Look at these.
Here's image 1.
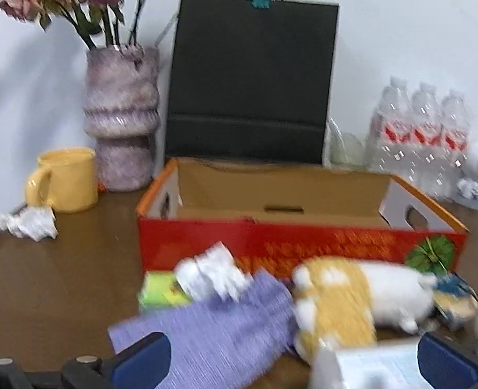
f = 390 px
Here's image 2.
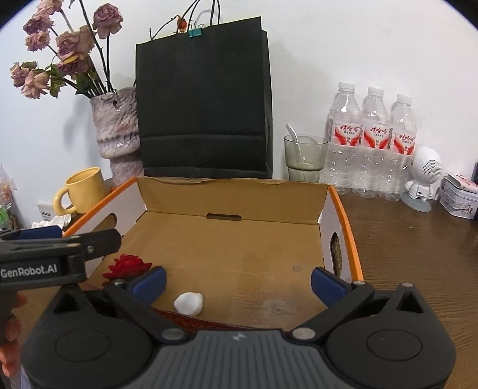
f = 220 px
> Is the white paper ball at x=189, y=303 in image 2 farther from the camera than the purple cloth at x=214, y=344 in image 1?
Nope.
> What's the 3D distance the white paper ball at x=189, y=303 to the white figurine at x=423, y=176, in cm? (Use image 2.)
47.9
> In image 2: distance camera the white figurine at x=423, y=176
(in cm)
33.5
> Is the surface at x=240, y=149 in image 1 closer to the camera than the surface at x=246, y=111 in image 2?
Nope.
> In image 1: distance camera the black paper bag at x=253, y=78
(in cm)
58.8
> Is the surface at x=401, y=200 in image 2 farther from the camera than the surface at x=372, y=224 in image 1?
Nope.
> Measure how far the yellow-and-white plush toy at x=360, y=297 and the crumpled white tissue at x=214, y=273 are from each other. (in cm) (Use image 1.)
11.0
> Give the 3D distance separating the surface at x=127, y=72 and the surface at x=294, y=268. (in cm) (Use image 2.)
57.9
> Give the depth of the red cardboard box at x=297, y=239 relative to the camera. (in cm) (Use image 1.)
34.6
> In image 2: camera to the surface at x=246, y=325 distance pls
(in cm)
20.6
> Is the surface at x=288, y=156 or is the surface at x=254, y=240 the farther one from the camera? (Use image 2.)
surface at x=288, y=156
